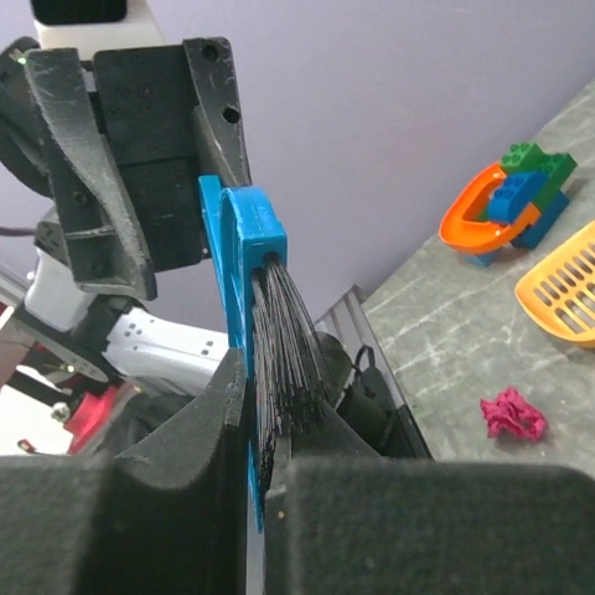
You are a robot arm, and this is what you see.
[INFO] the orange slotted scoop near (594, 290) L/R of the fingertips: right
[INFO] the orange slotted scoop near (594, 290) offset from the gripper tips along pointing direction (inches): 8.5
